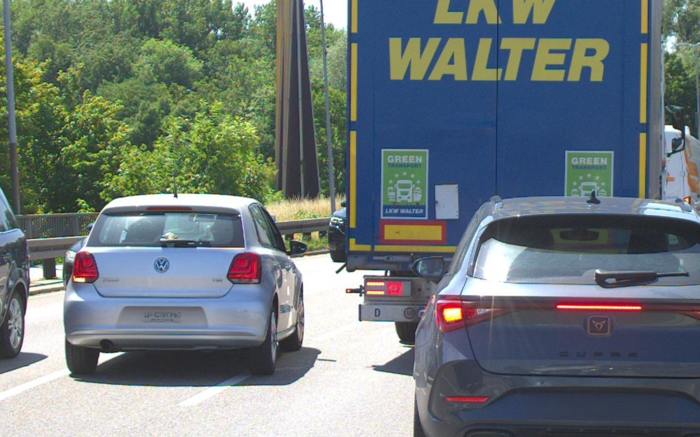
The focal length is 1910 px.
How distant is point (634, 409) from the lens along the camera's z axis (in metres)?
8.46

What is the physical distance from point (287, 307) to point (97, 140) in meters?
35.5

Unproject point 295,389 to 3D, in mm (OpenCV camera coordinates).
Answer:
(-413, 1281, 14397)

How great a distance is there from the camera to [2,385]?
14334mm

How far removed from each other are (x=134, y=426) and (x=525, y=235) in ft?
12.4

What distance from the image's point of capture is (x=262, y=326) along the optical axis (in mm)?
14857

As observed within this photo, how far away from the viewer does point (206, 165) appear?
48.3 metres

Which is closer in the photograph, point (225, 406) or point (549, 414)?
point (549, 414)

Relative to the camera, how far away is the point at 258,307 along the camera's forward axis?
14.7 m

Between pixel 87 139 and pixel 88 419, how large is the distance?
39.8 meters

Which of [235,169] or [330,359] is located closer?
[330,359]

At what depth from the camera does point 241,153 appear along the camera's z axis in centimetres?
4911

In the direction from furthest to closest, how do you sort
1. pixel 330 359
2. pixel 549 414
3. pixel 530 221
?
pixel 330 359, pixel 530 221, pixel 549 414

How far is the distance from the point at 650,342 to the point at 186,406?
16.8 ft

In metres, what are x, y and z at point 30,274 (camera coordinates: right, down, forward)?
(-2.47, 0.43, 14.86)

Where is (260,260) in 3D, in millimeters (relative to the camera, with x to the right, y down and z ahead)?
(-690, 329, 14859)

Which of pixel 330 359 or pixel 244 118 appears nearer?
pixel 330 359

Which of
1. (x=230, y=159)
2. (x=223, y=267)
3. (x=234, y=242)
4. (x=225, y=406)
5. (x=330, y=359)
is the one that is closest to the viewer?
(x=225, y=406)

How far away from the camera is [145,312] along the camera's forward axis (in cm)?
1466

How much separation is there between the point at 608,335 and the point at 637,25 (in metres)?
7.61

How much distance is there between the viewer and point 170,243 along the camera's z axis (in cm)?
1464

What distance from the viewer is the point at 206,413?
12.6 m

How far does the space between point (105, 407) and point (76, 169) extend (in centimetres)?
3865
